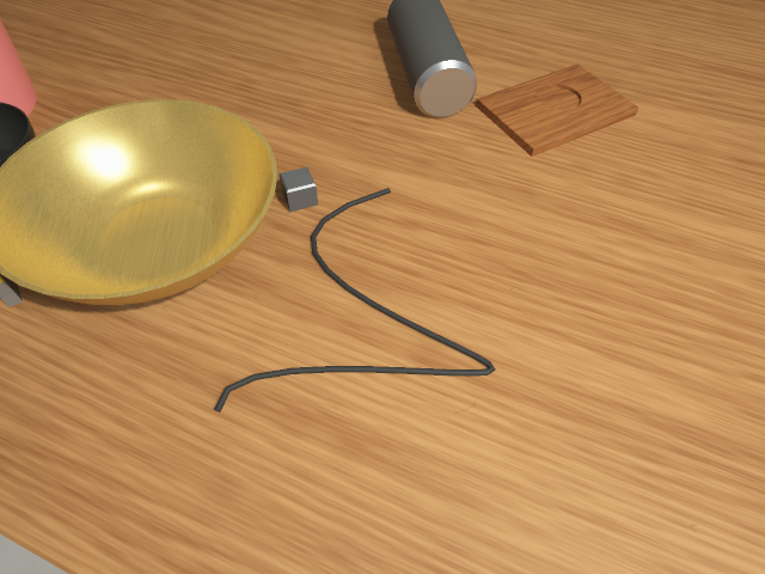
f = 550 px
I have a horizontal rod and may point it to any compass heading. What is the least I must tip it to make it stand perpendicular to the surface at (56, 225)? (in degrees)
~46°
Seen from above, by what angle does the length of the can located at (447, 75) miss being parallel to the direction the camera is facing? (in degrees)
~11°
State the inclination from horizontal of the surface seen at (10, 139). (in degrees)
~50°
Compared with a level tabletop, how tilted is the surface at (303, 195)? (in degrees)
~89°
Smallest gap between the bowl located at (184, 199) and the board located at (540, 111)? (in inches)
~8 inches
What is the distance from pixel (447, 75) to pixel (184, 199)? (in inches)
~9 inches
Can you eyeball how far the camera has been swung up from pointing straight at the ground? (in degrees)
~37°
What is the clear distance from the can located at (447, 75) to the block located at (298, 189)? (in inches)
~5 inches
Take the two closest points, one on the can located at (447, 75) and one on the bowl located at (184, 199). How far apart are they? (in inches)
~6 inches
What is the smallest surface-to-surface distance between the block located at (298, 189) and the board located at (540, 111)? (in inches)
~7 inches
